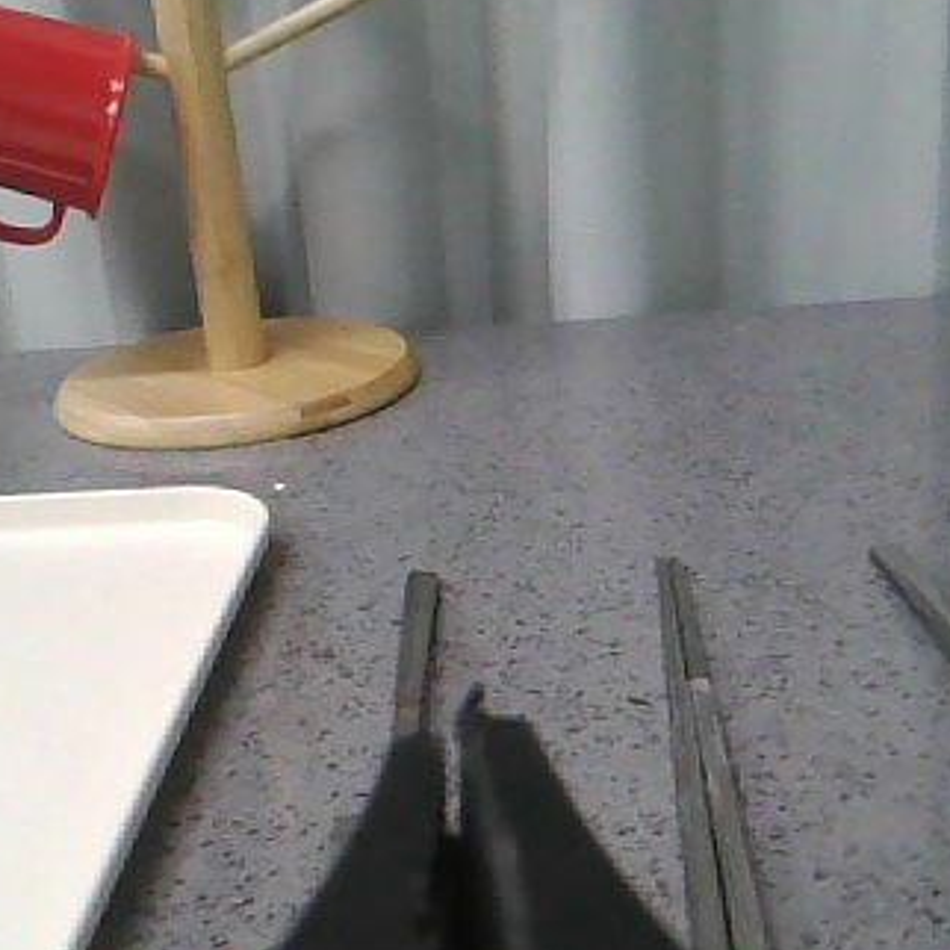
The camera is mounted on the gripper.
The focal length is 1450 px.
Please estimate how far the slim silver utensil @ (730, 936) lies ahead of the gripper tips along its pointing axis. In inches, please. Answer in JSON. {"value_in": 4.7}
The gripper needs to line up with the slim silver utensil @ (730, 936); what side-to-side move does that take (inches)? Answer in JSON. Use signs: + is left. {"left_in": -1.9}
